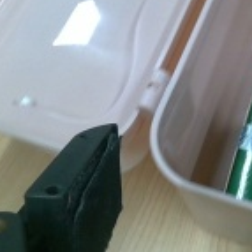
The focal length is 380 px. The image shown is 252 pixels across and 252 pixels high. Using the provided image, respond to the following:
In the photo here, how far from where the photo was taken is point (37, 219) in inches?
2.76

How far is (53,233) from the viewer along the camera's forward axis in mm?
70

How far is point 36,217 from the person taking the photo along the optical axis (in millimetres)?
70

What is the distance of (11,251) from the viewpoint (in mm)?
62

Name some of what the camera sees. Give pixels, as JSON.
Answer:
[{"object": "box wall", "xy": [207, 76]}]
